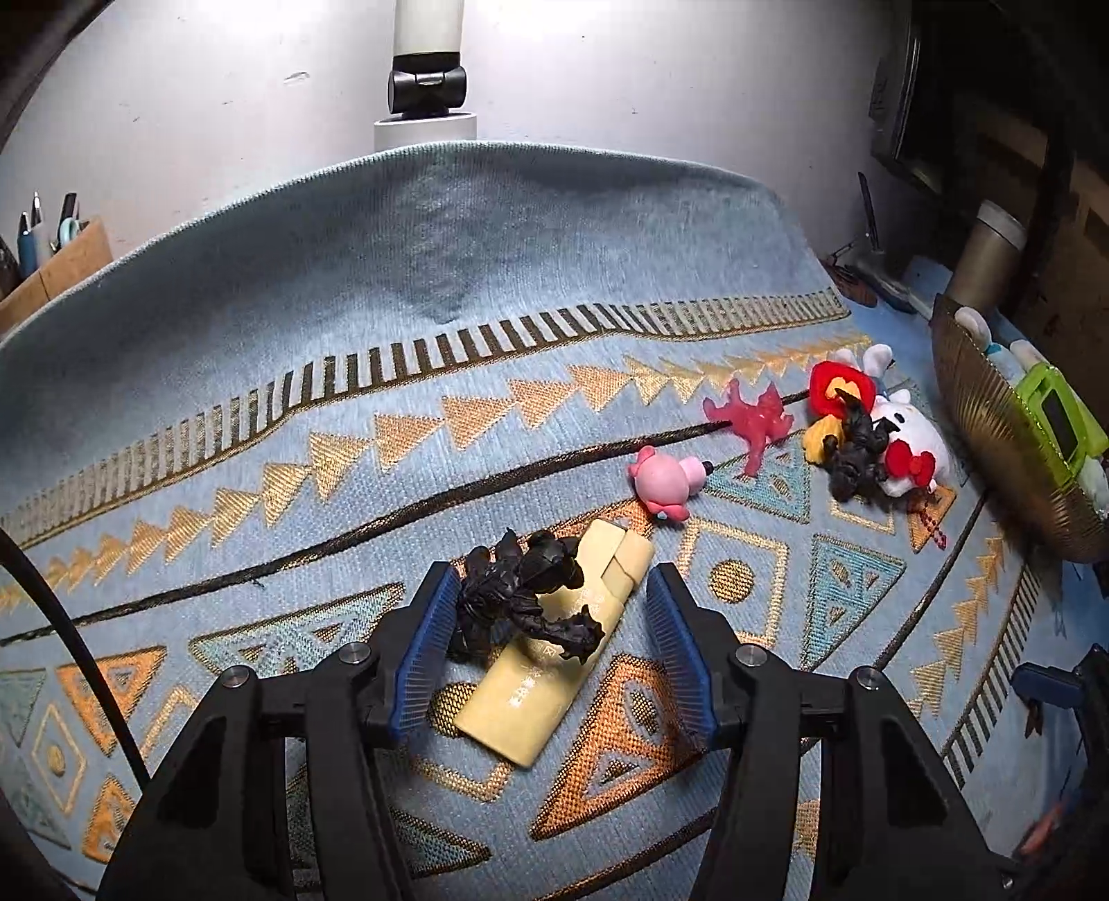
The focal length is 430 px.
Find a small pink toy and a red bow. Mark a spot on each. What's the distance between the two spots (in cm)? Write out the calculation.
Small pink toy: at (667, 479), depth ≈ 14.4 cm
Red bow: at (902, 464), depth ≈ 14.4 cm
Gap across the image ≈ 11.9 cm
Depth gap = 14.4 - 14.4 = 0.0 cm
Distance = √(gap across the image² + depth gap²) = √(11.9² + 0.0²) = 11.9 cm
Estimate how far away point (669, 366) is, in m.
0.198
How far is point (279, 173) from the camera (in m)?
0.161
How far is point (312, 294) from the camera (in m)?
0.156
